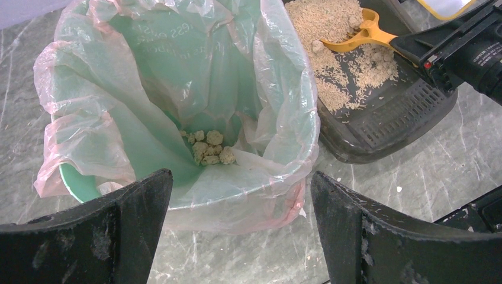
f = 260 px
<question>I need to line up with the litter box @ [364, 133]. How far sideways? No need to be exact.</question>
<answer>0.19 m right or so.</answer>
<question>What distance is the litter box @ [364, 133] from the camera at? No need to be exact.</question>
<answer>Maybe 0.41 m.</answer>
